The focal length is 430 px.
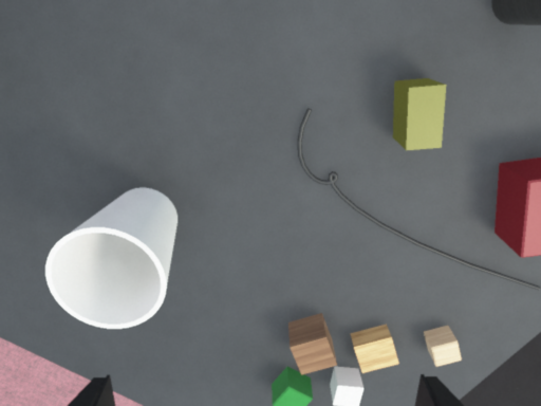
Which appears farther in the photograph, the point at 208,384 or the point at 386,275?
the point at 208,384

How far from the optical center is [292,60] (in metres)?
0.30

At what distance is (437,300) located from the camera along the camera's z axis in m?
0.38

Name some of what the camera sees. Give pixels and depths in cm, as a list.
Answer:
- block (418, 113): 27.7 cm
- cube (312, 344): 35.4 cm
- cup (114, 263): 31.7 cm

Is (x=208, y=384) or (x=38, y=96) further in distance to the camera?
(x=208, y=384)

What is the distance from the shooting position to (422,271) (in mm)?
364

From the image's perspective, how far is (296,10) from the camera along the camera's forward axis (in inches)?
11.16

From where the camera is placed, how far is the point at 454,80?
302mm

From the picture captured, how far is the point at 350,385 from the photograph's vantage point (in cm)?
38.6

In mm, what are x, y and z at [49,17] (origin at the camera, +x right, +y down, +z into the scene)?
(-148, -124, 285)

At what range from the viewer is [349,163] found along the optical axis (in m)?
0.33

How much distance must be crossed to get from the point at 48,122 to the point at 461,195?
319mm

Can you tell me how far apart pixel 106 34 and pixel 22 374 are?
5.627 feet

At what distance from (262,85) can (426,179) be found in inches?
5.72

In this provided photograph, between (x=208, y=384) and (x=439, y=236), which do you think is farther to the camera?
(x=208, y=384)

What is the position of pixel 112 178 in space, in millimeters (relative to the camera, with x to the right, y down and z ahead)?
(-122, -19, 330)

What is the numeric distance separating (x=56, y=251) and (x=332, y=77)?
8.33 inches

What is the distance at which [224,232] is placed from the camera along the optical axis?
348 millimetres
